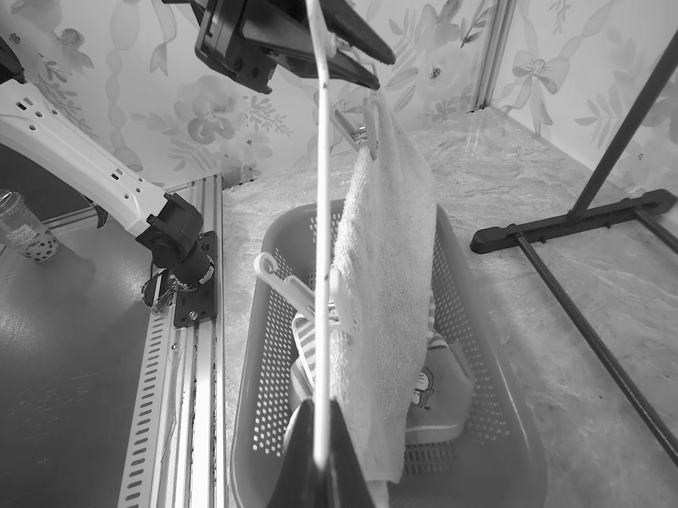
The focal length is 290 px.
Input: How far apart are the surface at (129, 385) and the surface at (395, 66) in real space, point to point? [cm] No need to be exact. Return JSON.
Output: {"estimate_cm": 79}
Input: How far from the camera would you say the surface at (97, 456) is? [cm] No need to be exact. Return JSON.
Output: {"estimate_cm": 35}
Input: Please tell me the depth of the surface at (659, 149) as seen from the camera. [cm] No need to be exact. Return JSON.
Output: {"estimate_cm": 48}
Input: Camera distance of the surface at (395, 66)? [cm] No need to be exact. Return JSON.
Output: {"estimate_cm": 68}
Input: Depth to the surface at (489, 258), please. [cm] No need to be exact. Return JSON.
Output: {"estimate_cm": 47}
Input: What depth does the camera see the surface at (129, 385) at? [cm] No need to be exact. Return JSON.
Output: {"estimate_cm": 41}
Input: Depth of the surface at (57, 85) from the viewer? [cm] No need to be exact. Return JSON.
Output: {"estimate_cm": 52}
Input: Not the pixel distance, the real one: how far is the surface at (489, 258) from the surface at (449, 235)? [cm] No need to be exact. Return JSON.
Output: {"estimate_cm": 14}
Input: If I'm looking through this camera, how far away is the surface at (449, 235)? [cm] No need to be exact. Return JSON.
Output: {"estimate_cm": 38}
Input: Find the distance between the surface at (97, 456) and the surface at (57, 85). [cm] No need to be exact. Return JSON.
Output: {"estimate_cm": 62}
